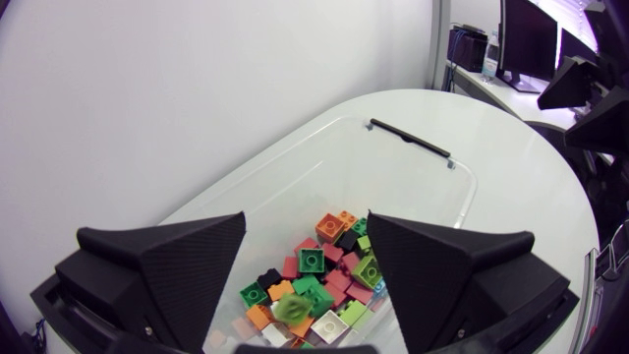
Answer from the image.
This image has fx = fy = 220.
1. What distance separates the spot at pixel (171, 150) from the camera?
About 37.6 cm.
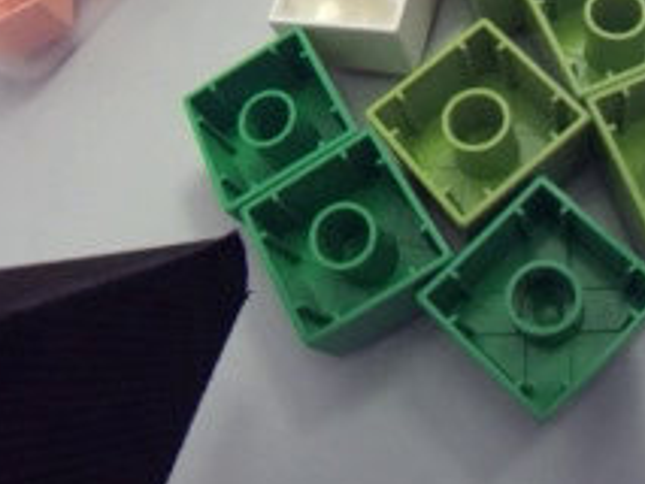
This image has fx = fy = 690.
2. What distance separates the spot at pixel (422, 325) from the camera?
About 14.1 cm.
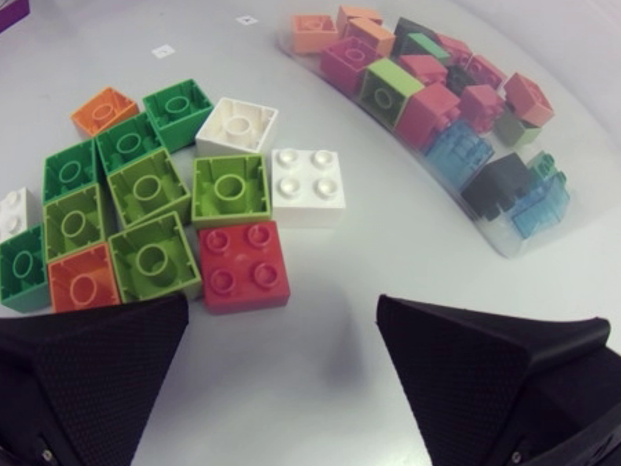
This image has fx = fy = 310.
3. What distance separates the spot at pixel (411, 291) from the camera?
About 14.2 cm.
